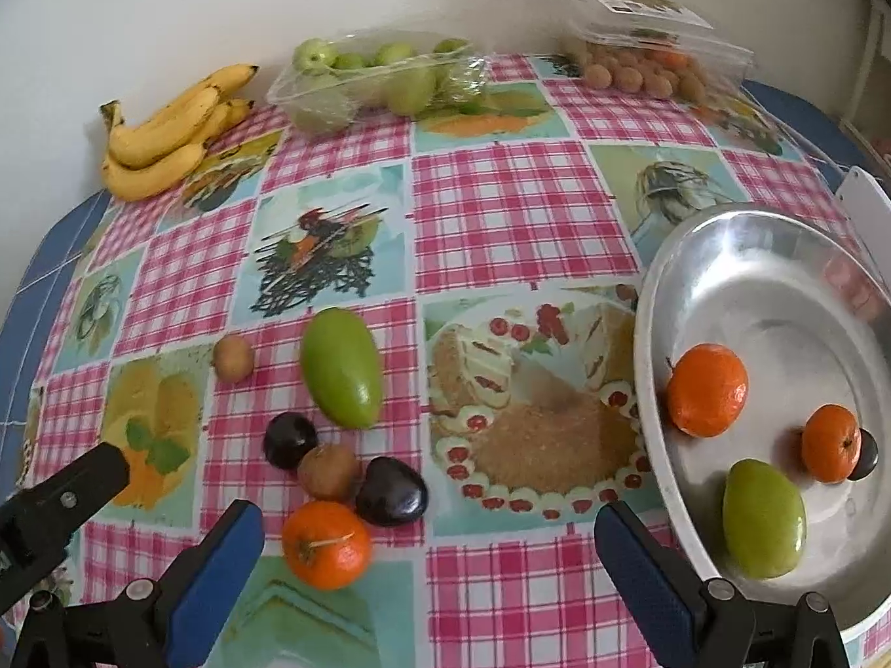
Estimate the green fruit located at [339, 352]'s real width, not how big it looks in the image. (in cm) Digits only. 3.5
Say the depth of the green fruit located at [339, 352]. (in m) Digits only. 0.163
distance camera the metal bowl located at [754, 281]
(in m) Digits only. 0.166
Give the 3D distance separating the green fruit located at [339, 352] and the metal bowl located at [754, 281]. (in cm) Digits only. 22.8
